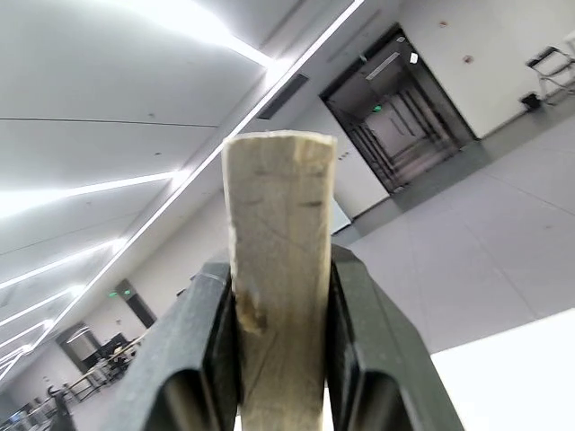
[INFO] range to the point at [304, 349] (mm): 70
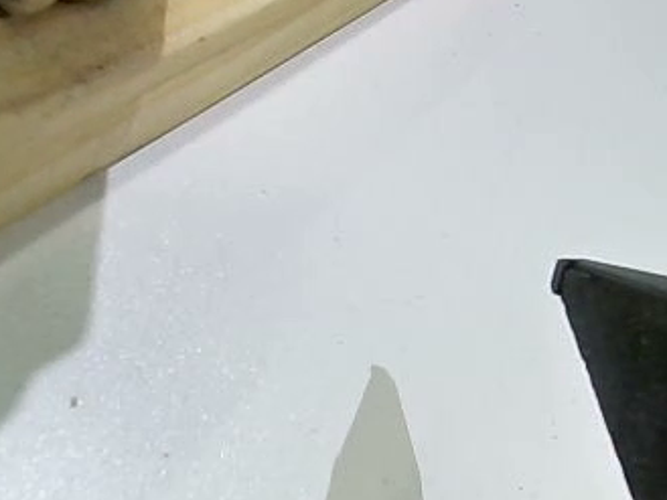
[INFO] range to the point at [73, 446] (mm): 100
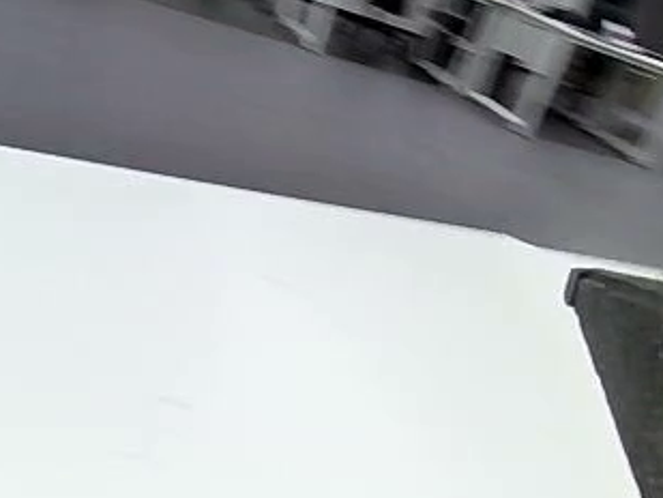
[INFO] range to the point at [573, 290] (mm): 100
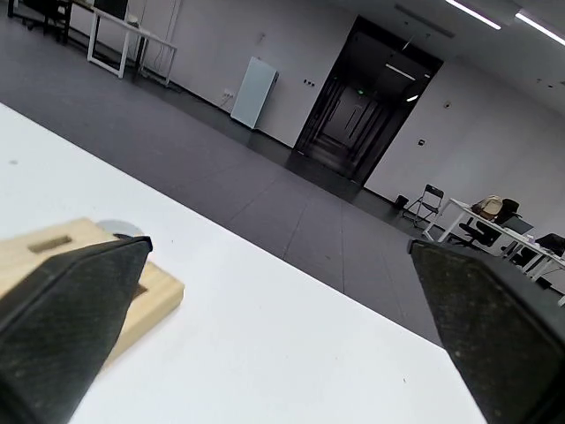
[INFO] range to the point at [127, 182] (mm): 420
